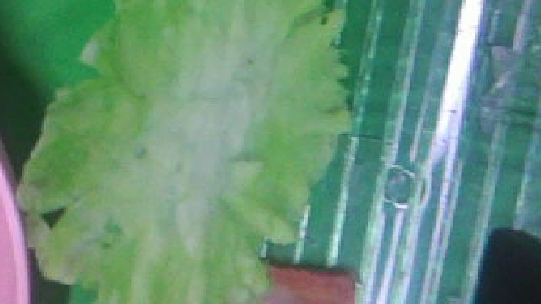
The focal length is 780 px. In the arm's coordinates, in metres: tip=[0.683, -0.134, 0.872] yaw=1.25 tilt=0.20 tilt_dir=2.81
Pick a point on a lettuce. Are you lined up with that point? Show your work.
Lettuce: at (183, 156)
Going straight down, the gripper lands at: (175, 177)
Error right in the image ≈ 0.002 m
Error up in the image ≈ 0.004 m
Image right, in the arm's axes = (cos(yaw), sin(yaw)) = (cos(1.25), sin(1.25)) = (0.315, 0.949)
Image up, in the arm's axes = (-sin(yaw), cos(yaw)) = (-0.949, 0.315)
Move = error right · image right + error up · image up = 0.002 · (0.315, 0.949) + 0.004 · (-0.949, 0.315) = (-0.003, 0.003) m
New position = tip + move = (0.683, -0.134) + (-0.003, 0.003) = (0.680, -0.131) m
Distance to move = √((-0.003)² + 0.003²) = 0.004 m
Lined up (within 0.02 m)? 0.004 < 0.02, so yes
